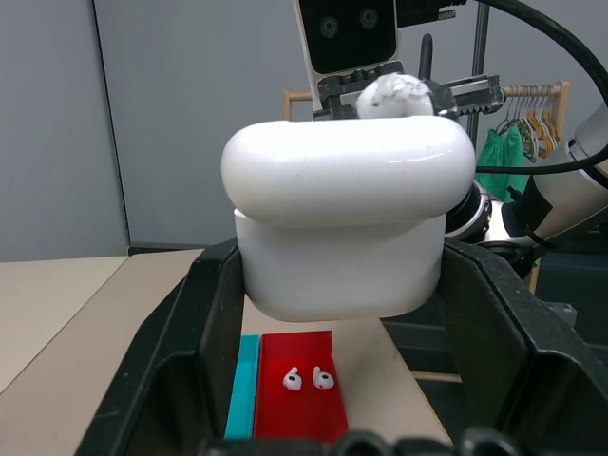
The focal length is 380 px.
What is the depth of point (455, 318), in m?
0.085
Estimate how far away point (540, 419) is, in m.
0.062
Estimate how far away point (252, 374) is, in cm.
34.5
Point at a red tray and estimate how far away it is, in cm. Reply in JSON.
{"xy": [311, 412], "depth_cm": 30.0}
